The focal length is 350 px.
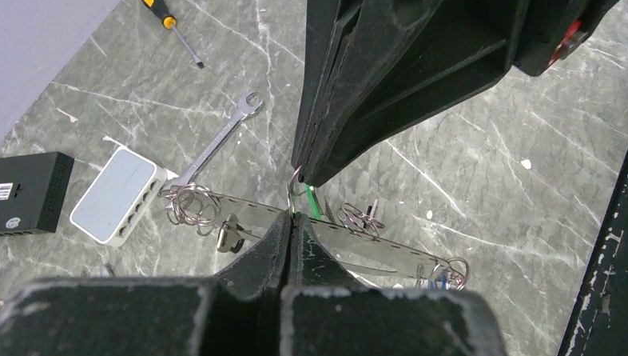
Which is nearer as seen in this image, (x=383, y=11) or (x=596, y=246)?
(x=383, y=11)

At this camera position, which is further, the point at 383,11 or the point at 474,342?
the point at 383,11

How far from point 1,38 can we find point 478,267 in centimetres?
64.1

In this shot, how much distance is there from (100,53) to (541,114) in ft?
1.950

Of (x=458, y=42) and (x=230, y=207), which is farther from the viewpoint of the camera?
(x=230, y=207)

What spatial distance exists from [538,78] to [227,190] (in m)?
0.357

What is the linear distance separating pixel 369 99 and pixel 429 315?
8.4 cm

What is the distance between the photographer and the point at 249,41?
0.466m

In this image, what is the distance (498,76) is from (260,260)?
0.098 meters

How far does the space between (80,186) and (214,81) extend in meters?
0.217

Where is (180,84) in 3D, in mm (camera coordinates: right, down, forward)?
(-179, -126, 460)

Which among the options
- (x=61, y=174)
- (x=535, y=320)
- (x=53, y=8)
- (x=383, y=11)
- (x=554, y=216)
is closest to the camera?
(x=383, y=11)

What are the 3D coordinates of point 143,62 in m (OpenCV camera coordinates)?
(-0.246, -0.165, 0.490)

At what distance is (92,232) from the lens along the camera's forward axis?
37.6cm

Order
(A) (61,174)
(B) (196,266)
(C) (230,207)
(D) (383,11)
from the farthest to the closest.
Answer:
(A) (61,174), (B) (196,266), (C) (230,207), (D) (383,11)

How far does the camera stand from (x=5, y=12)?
444 millimetres

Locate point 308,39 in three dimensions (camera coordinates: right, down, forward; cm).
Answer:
(-0.2, -4.1, 10.1)

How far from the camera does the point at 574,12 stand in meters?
0.084

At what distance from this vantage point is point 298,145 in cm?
12.6

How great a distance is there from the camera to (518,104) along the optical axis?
0.359 meters

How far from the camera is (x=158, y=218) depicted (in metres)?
0.391

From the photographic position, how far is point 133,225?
389mm

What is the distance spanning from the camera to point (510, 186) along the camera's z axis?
33.1cm
